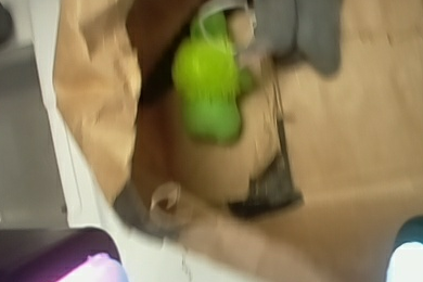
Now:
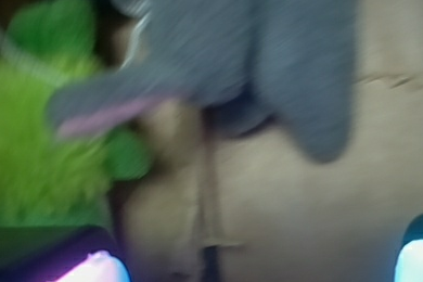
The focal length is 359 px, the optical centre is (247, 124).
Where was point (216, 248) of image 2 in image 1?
[282, 121]
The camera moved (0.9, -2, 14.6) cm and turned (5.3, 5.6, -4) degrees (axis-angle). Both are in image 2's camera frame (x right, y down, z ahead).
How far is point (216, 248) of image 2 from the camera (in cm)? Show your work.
Same point in image 1: (282, 121)
Lens distortion: small
With the camera's turn undone = (282, 121) rotated by (-5.3, -5.6, 4) degrees = (246, 155)
Disparity in y = 155 - 248 = -93 px
Pixels from centre = 155 - 124 = 31 px
Depth = (focal length * move down - pixels from centre * move ahead) / disparity = (359 * (-2) - 31 * 14.6) / (-93) = (-718 - 452.6) / (-93) = -1170.6 / (-93) = 12.6 cm
